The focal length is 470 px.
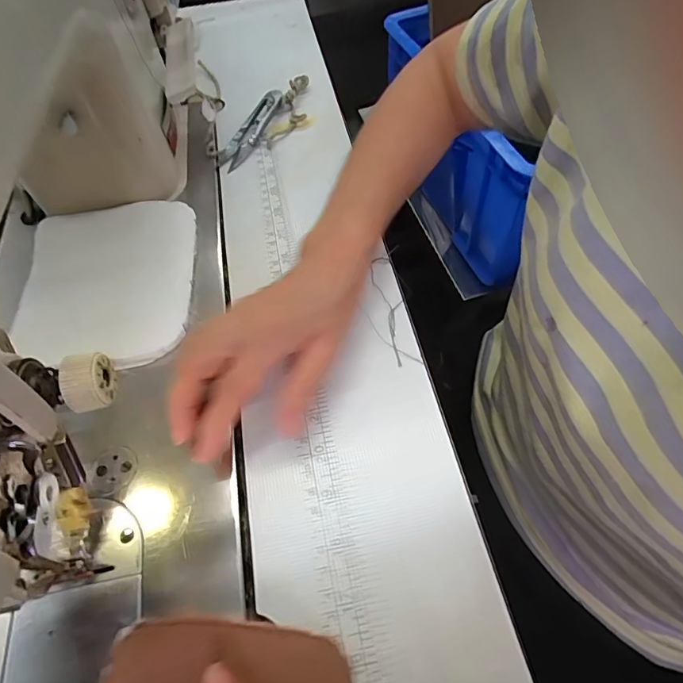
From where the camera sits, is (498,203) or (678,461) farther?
(498,203)

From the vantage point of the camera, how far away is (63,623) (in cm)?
23.3

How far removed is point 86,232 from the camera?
0.354m

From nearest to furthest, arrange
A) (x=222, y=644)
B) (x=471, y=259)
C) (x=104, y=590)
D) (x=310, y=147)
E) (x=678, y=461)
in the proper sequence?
(x=678, y=461) < (x=222, y=644) < (x=104, y=590) < (x=310, y=147) < (x=471, y=259)

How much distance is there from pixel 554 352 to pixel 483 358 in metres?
0.199

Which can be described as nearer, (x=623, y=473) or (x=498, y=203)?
(x=623, y=473)

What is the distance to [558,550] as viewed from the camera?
343 millimetres

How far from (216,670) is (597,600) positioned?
10.69 inches

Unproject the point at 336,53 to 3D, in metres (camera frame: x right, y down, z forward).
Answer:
(-0.015, -0.894, 1.440)

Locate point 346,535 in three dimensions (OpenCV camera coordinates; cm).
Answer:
(0.2, 10.2, 25.0)

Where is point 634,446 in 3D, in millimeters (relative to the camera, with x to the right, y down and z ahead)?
(130, 47, 212)

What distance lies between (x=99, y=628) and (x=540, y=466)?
0.263 metres

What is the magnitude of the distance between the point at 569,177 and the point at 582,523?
0.662ft

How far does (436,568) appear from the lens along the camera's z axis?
240 mm

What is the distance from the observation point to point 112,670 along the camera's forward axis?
8.63 inches

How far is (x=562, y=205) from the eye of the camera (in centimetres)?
25.7

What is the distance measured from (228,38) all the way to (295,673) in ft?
1.952

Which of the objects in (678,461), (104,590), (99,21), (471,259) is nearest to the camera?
(678,461)

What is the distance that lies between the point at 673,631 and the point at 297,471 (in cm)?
24.1

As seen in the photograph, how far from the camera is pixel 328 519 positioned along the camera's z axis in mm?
254

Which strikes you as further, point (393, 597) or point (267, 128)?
point (267, 128)

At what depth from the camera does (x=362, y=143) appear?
34.0 centimetres

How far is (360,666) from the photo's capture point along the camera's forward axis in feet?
0.724
